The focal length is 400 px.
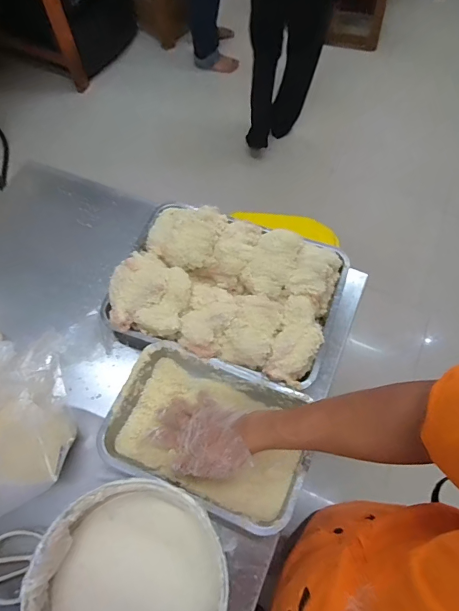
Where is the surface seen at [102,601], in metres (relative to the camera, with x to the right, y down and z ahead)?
(-0.161, 0.378, 0.486)

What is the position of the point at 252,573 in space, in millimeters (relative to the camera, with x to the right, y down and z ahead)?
(33, 388, 548)

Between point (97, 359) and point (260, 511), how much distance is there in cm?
37.4

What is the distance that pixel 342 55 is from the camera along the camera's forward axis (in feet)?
6.999

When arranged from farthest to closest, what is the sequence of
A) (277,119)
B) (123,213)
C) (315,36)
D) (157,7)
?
(157,7) → (277,119) → (315,36) → (123,213)

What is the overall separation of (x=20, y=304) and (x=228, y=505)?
52.3 centimetres

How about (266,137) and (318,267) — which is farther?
(266,137)

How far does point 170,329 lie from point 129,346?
11.5 cm

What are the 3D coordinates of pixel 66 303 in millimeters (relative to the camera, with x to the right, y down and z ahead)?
(-305, -1, 759)

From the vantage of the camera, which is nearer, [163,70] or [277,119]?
[277,119]

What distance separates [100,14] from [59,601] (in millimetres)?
2697

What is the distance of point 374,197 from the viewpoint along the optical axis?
202.4 centimetres

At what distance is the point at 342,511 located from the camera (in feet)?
1.799

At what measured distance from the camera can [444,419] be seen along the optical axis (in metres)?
0.323

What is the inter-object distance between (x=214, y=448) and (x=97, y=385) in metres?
0.266

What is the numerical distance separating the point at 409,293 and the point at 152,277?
169.5 centimetres

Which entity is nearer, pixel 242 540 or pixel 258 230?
pixel 242 540

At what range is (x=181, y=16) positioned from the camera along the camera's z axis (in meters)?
2.405

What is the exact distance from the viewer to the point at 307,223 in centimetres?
116.7

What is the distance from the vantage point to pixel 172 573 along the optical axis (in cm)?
51.1

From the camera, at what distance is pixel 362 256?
2200 mm

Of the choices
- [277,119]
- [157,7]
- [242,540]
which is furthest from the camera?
[157,7]

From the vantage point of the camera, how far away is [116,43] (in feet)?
7.995
